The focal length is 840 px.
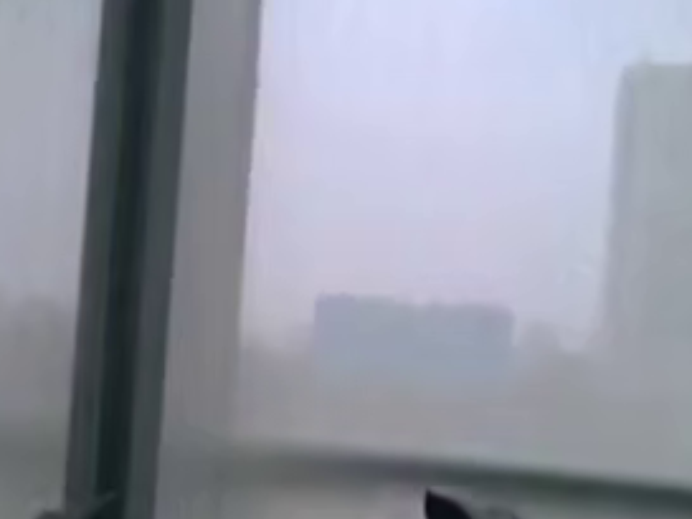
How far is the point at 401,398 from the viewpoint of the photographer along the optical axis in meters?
0.794

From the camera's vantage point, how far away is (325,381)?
81.1 centimetres

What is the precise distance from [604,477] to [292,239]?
1.178ft

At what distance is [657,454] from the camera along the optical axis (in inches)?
29.13

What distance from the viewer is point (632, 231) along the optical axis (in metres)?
0.771

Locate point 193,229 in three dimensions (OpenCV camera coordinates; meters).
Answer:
(-0.159, -0.031, 0.858)

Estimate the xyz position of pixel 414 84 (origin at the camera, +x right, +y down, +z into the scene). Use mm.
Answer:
(62, -166, 827)

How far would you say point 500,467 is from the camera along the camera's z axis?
0.767 meters

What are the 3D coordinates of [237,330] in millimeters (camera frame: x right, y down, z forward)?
(-111, 72, 835)

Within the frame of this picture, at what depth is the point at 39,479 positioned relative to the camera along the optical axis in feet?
2.747

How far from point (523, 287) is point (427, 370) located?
11.5cm

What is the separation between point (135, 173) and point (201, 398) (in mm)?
248

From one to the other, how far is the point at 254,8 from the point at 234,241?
0.779 feet

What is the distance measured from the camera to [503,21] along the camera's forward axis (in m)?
0.814

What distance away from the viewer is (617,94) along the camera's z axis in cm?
79.1

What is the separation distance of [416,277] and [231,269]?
7.33 inches

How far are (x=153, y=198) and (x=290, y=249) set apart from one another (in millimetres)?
165

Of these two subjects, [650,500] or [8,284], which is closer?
[650,500]

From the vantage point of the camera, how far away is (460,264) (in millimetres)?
801
